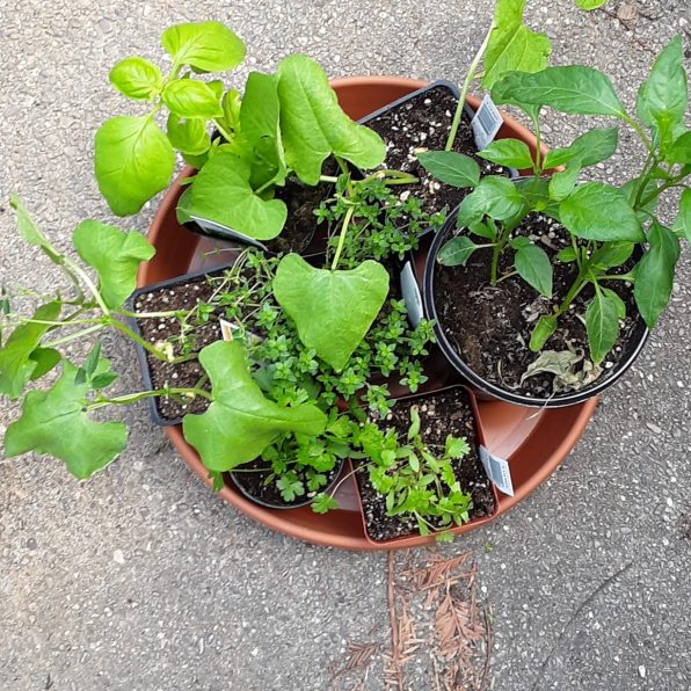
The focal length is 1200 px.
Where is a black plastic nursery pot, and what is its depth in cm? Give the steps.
Pixel: (502, 390)
Opposite edges: (423, 295), (602, 392)
Size in the image = sqrt((602 - 423)^2 + (392 - 295)^2) = 204 px
Real size ≈ 15.0 cm
Distance = focal length * real size / size in the image = 1200 * 15.0 / 204 = 88.2 cm
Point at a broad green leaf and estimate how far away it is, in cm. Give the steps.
Pixel: (241, 412)
Opposite edges: (199, 359), (317, 435)
Size in the image = sqrt((317 - 199)^2 + (435 - 359)^2) = 140 px
Real size ≈ 9.0 cm
Distance = focal length * real size / size in the image = 1200 * 9.0 / 140 = 77.1 cm
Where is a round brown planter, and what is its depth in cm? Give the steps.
Pixel: (500, 417)
Opposite edges: (190, 171), (496, 515)
Size in the image = sqrt((496 - 190)^2 + (515 - 171)^2) = 460 px
Real size ≈ 37.0 cm
Distance = focal length * real size / size in the image = 1200 * 37.0 / 460 = 96.5 cm
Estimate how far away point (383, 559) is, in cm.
100.0
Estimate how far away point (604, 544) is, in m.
1.01
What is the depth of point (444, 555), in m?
1.00
